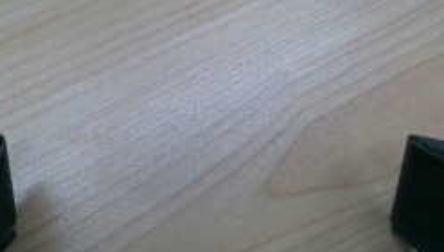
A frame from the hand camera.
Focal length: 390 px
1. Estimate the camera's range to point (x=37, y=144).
Approximately 9.9 cm.
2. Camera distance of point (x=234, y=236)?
Depth: 9.7 cm.
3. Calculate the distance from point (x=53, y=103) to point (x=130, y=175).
approx 3.1 cm
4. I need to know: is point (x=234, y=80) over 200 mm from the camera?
No.
